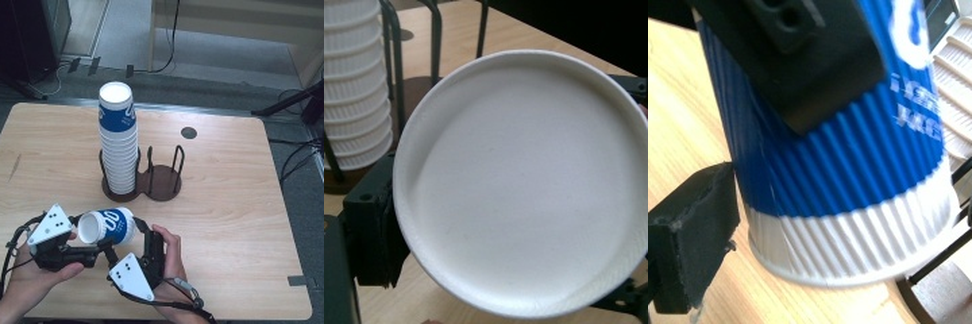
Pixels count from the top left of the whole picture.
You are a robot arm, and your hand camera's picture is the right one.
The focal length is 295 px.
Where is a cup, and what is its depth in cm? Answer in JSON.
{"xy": [841, 182], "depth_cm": 6.3}
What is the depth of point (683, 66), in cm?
32.9
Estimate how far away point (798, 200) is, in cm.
6.5
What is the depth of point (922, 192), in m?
0.07
